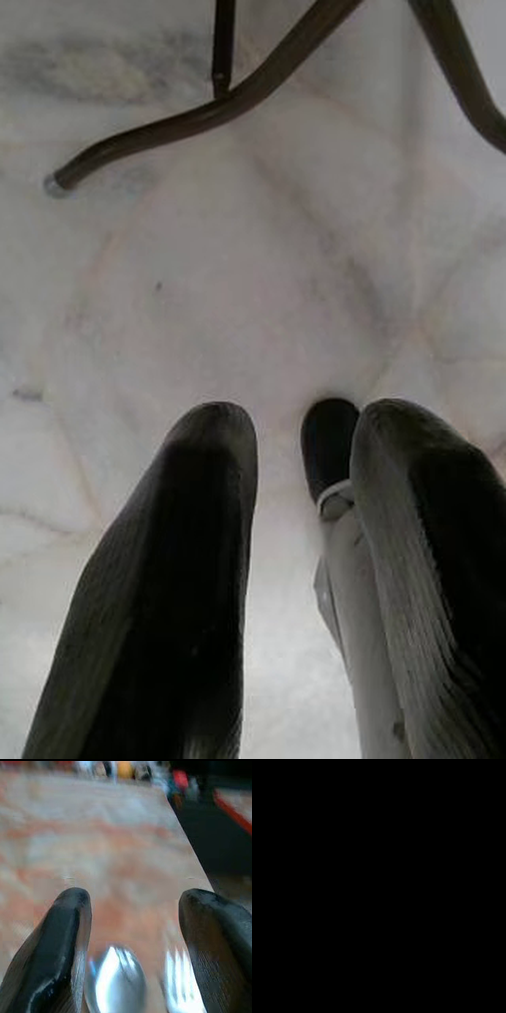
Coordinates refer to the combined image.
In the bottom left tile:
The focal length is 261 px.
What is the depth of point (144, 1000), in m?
0.157
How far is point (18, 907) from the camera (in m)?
0.236
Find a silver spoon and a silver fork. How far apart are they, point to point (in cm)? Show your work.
Silver spoon: pixel (115, 990), depth ≈ 15.7 cm
Silver fork: pixel (182, 997), depth ≈ 17.1 cm
Gap across the image ≈ 4.7 cm
Depth gap = 17.1 - 15.7 = 1.4 cm
Straight-line distance = √(gap across the image² + depth gap²) = √(4.7² + 1.4²) = 4.9 cm
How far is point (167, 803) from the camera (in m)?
0.524
